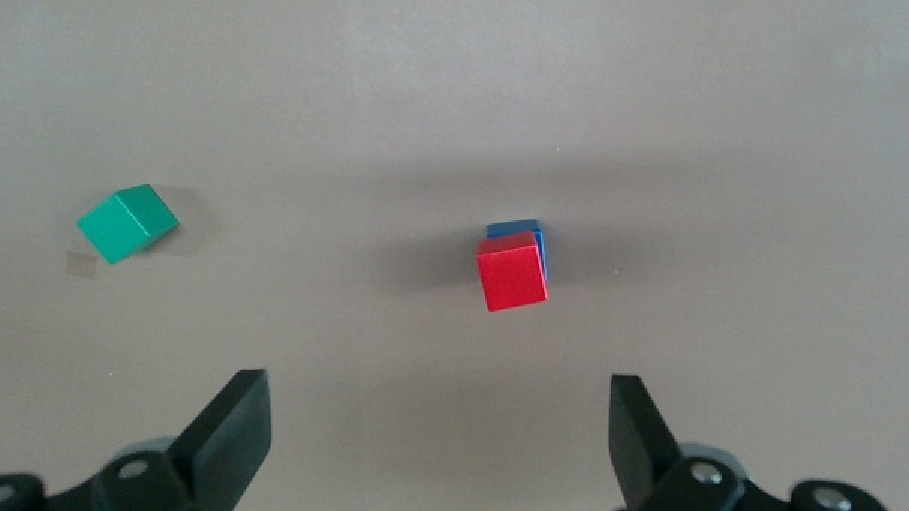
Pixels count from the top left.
<question>Which way to the red block seen at (512, 274) from the tool tip, left or right?</question>
<answer>Right</answer>
<question>Distance the end effector must still advance to draw even with the red block seen at (512, 274)? In inches, please. No need to be exact.</question>
<answer>About 12 in</answer>
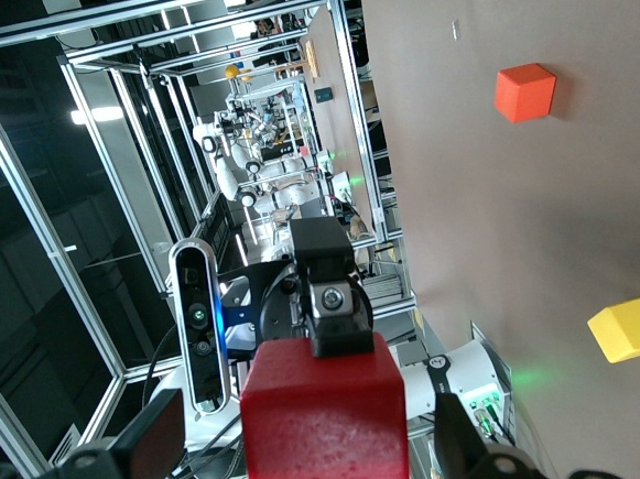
<question>Which way to the yellow cube seen at (635, 329) from the tool tip, left or right?</question>
<answer>Right</answer>
<question>Distance the end effector must still advance to draw even with the yellow cube seen at (635, 329)? In inches, please. No need to be exact.</question>
<answer>About 10 in</answer>
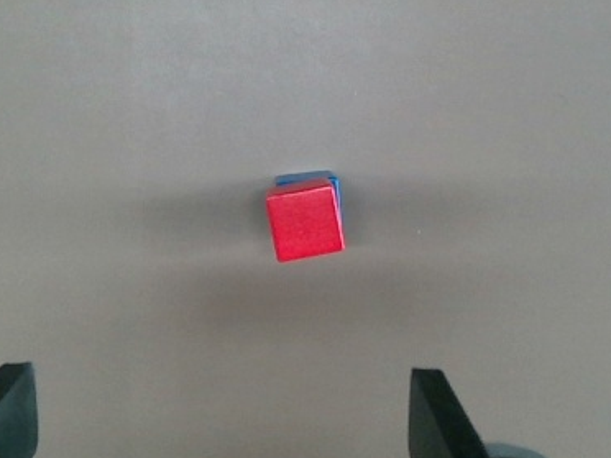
<question>Which way to the red block seen at (303, 222) from the tool tip, left or right?</question>
<answer>Right</answer>
<question>Distance the end effector must still advance to draw even with the red block seen at (303, 222)? In inches, please. No need to be exact.</question>
<answer>About 11 in</answer>
